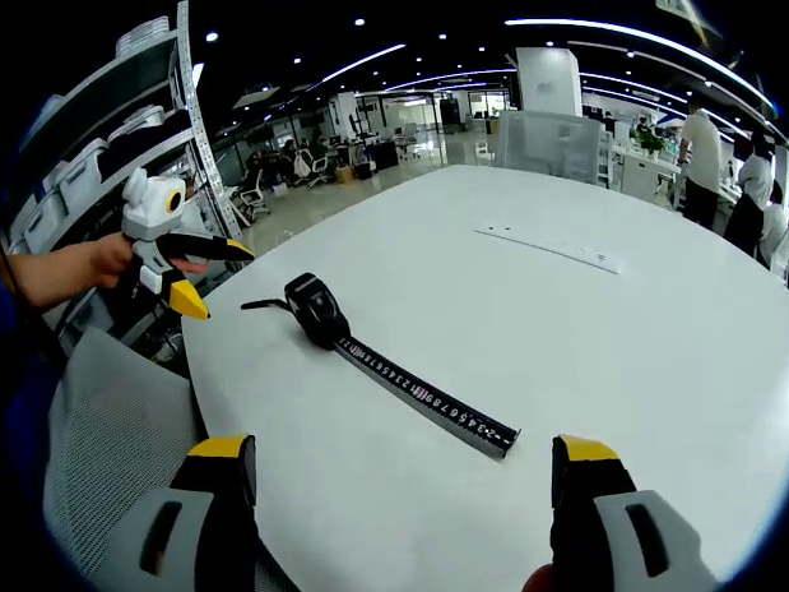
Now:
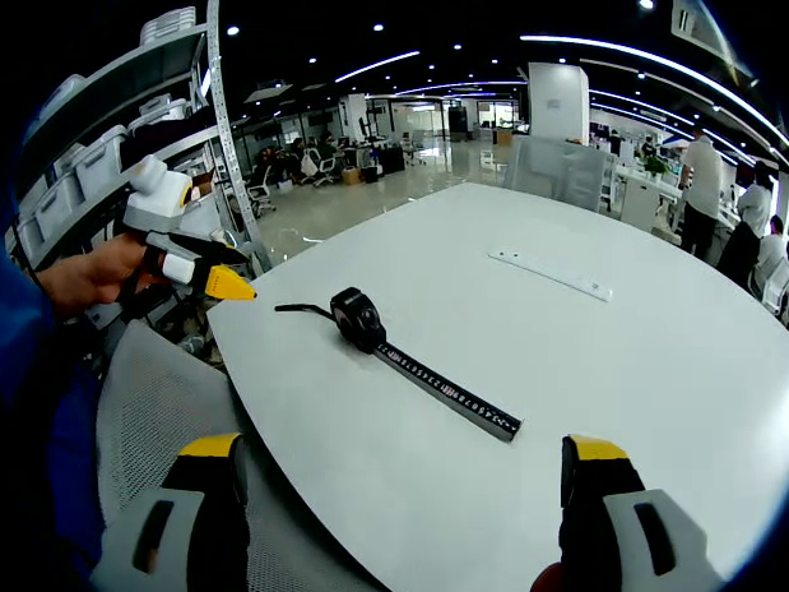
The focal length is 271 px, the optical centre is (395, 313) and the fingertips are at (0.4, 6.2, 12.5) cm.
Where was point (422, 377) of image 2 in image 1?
[388, 376]
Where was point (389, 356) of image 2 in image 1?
[351, 352]
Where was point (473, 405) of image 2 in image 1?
[449, 409]
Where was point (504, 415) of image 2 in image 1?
[491, 422]
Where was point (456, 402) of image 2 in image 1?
[429, 407]
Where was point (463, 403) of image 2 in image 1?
[437, 409]
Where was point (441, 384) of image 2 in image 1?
[411, 385]
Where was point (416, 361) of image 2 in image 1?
[381, 357]
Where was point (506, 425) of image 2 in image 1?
[495, 436]
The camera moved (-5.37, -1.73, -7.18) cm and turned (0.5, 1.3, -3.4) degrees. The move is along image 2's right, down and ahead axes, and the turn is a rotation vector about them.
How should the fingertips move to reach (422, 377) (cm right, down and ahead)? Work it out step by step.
Same point in image 1: (388, 376)
Lens distortion: small
Corrected for the turn = (388, 376) rotated by (-0.5, -1.3, 3.4) degrees = (378, 378)
Disparity in x = 378 - 422 = -44 px
Pixels from centre = 378 - 395 = -17 px
Depth = (focal length * move right - pixels from centre * move ahead) / disparity = (271 * (-5.37) - (-17) * (-7.18)) / (-44) = (-1455.27 - 122.06) / (-44) = -1577.33 / (-44) = 35.8 cm
Right of the camera = (x - centre x) * depth / focal length = (422 - 395) * 35.8 / 271 = 3.6 cm
Down from the camera = (y - centre y) * depth / focal length = (377 - 313) * 35.8 / 271 = 8.5 cm
From the fingertips = (right, down, depth) - fingertips = (3.6, 8.5, 35.8) - (0.4, 6.2, 12.5) = (3.2, 2.3, 23.3) cm
Between the fingers? no
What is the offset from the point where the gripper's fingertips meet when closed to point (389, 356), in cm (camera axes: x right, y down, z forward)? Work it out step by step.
Same point in image 1: (351, 352)
Lens distortion: small
Corrected for the turn = (351, 352) rotated by (-0.5, -1.3, 3.4) degrees = (342, 352)
Disparity in x = 342 - 389 = -47 px
Pixels from centre = 342 - 395 = -53 px
Depth = (focal length * move right - pixels from centre * move ahead) / disparity = (271 * (-5.37) - (-53) * (-7.18)) / (-47) = (-1455.27 - 380.54) / (-47) = -1835.81 / (-47) = 39.1 cm
Right of the camera = (x - centre x) * depth / focal length = (389 - 395) * 39.1 / 271 = -0.9 cm
Down from the camera = (y - centre y) * depth / focal length = (356 - 313) * 39.1 / 271 = 6.2 cm
From the fingertips = (right, down, depth) - fingertips = (-0.9, 6.2, 39.1) - (0.4, 6.2, 12.5) = (-1.3, 0.0, 26.6) cm
Between the fingers? no
